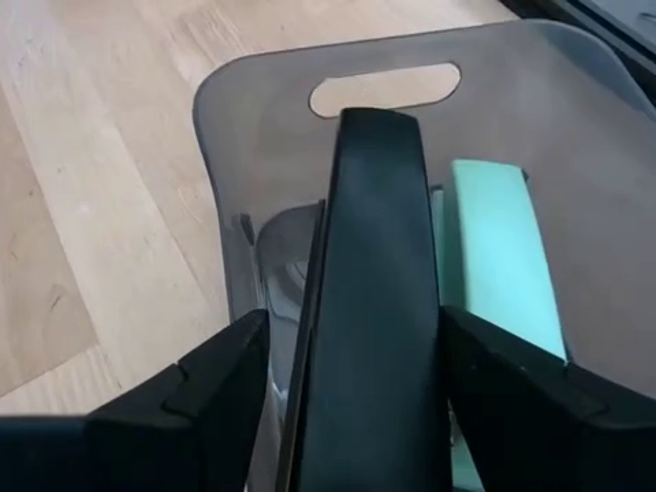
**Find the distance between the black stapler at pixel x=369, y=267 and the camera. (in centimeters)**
10.4cm

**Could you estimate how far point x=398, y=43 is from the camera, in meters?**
0.157m

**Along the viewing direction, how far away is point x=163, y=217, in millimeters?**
210mm

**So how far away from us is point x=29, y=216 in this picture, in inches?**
8.2in

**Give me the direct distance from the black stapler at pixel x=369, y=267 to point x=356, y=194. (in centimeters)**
2.2cm

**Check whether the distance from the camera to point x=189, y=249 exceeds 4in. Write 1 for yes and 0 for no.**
1

